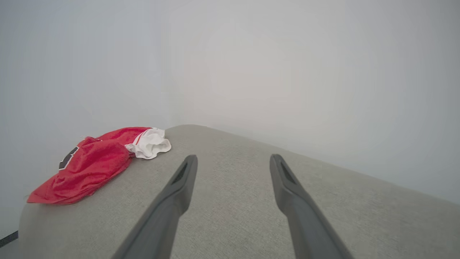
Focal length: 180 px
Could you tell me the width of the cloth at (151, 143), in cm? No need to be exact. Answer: 9
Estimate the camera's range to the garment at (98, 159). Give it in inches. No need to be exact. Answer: 15
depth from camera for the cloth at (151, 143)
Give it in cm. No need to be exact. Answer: 46
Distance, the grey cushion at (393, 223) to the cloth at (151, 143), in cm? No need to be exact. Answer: 51
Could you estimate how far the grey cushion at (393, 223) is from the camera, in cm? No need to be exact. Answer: 26
